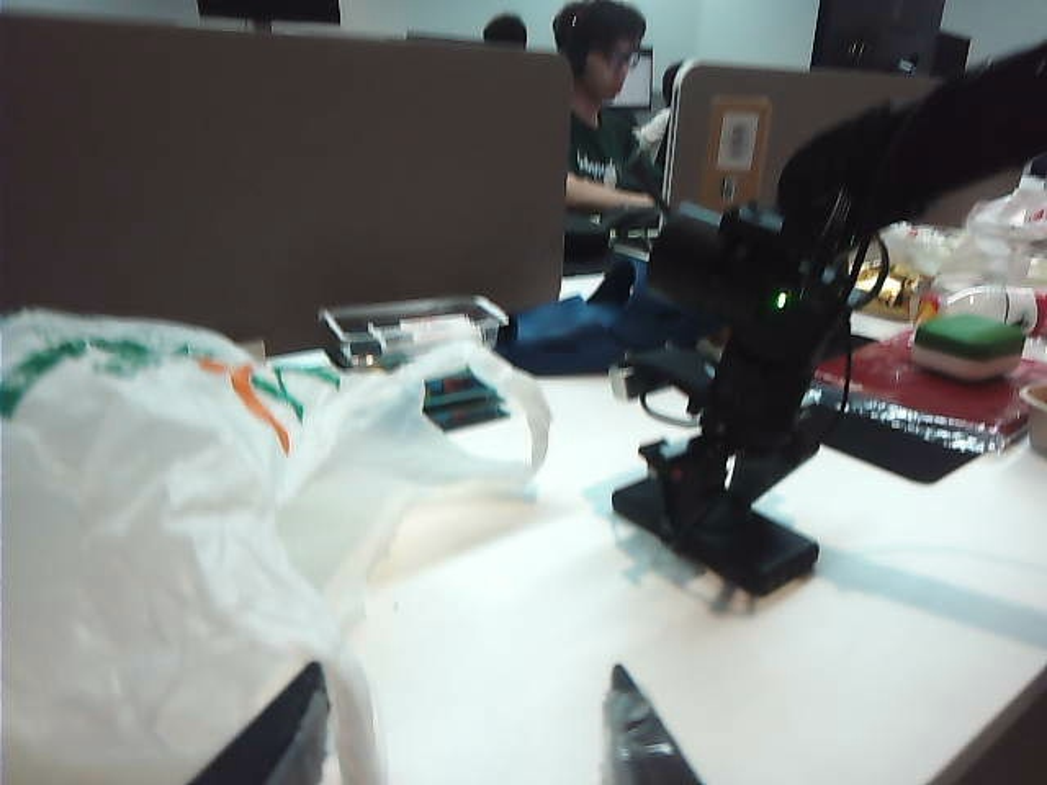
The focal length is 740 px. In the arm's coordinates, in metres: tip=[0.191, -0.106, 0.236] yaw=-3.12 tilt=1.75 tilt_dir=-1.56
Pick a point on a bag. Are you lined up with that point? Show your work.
Bag: at (169, 462)
Where the gripper would land, going straight down: below the picture
Offset right in the picture ≈ -0.161 m
Offset up in the picture ≈ 0.232 m
Picture right, in the arm's axes = (cos(yaw), sin(yaw)) = (cos(-3.12), sin(-3.12)) = (-1.000, -0.022)
Picture up, in the arm's axes = (-sin(yaw), cos(yaw)) = (0.022, -1.000)
Move = offset right · picture right + offset up · picture up = -0.161 · (-1.000, -0.022) + 0.232 · (0.022, -1.000) = (0.166, -0.228) m
Goal = tip + move = (0.191, -0.106) + (0.166, -0.228) = (0.357, -0.334) m
Length of the move = √(0.166² + (-0.228)²) = 0.282 m
Lined up (within 0.02 m)? 0.282 ≥ 0.02, so no
